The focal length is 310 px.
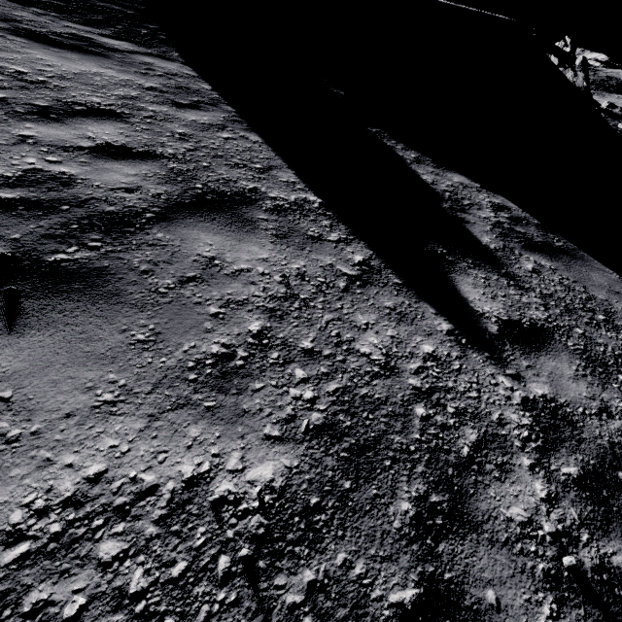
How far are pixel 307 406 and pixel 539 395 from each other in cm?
173

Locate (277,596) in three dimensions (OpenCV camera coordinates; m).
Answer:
(-0.12, 1.03, 1.12)

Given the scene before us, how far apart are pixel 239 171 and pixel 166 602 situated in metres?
3.53

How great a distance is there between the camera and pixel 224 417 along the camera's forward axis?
153cm

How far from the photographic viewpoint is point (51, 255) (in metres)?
1.97

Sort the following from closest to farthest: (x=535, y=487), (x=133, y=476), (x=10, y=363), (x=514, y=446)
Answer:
(x=133, y=476) → (x=10, y=363) → (x=535, y=487) → (x=514, y=446)

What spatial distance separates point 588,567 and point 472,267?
2.52 meters

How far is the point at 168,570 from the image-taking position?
1.09m

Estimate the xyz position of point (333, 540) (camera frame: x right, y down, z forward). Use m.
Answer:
(0.09, 0.95, 1.28)

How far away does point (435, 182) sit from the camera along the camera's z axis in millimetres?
5090

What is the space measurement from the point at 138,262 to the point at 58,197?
958 millimetres

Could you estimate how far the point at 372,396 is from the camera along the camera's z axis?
1841mm

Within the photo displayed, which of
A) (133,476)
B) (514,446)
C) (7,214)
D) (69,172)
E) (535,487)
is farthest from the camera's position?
(69,172)

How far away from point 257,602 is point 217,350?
1.11 m

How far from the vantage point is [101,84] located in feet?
14.0

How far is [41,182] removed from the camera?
2.45m

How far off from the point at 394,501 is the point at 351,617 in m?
0.46

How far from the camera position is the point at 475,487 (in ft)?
5.27

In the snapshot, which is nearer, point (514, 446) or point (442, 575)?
point (442, 575)

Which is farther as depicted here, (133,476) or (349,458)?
(349,458)

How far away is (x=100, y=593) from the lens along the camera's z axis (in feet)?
3.32

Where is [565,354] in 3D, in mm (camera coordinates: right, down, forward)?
(2163, 368, 2646)

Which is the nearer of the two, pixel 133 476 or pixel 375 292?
pixel 133 476
